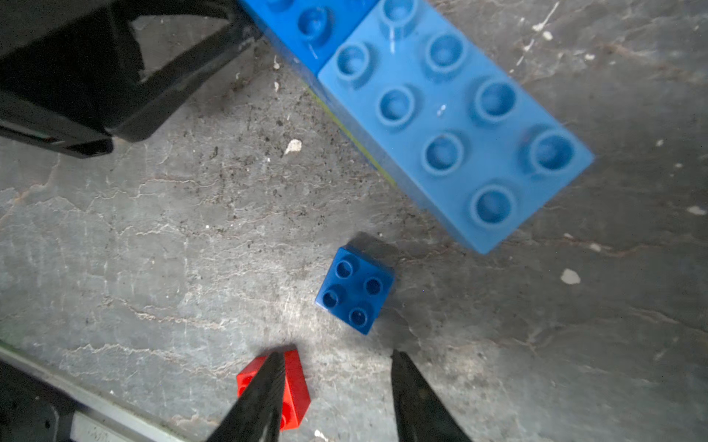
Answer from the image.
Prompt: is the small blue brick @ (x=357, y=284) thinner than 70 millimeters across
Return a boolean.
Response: true

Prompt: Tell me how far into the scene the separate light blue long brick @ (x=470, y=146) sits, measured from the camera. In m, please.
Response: 0.060 meters.

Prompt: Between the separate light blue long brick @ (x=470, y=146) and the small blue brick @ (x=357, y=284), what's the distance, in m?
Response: The distance is about 0.085 meters.

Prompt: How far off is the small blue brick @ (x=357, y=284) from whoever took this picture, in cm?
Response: 12.7 centimeters.

